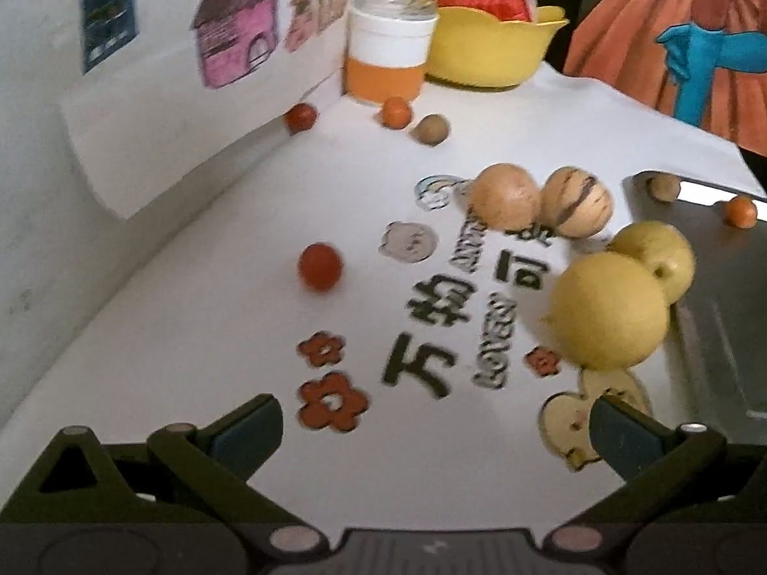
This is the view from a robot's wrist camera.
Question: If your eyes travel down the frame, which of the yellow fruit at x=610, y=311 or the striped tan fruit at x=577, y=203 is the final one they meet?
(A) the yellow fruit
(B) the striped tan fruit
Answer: (A)

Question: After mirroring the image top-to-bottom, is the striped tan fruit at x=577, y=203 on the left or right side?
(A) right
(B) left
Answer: (A)

